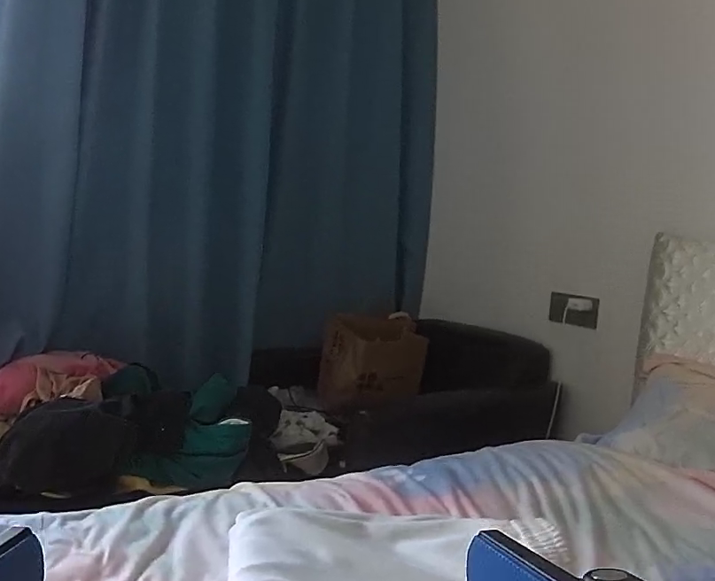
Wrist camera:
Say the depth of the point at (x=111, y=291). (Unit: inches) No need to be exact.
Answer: 69
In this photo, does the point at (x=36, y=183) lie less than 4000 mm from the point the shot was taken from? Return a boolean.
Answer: True
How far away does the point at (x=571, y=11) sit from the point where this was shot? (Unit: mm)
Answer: 1828
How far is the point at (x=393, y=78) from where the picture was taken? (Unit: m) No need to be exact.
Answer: 2.25
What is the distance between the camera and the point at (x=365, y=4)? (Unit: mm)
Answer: 2203
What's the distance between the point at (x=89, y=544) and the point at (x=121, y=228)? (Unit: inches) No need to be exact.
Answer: 49
